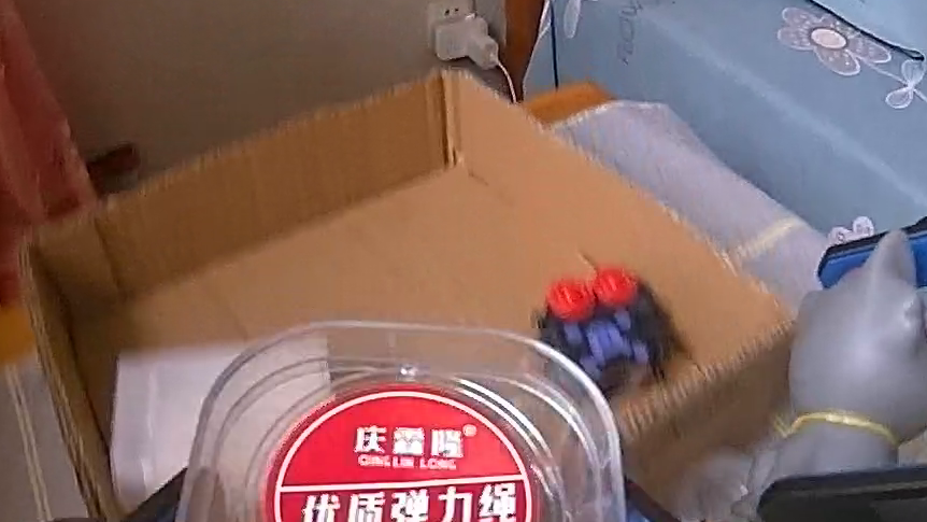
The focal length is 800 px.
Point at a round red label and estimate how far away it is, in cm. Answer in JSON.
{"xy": [398, 501], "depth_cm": 11.0}
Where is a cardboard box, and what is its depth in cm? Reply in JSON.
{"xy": [427, 199], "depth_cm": 44.3}
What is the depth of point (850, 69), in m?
0.770
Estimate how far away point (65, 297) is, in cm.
37.3
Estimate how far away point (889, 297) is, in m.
0.168
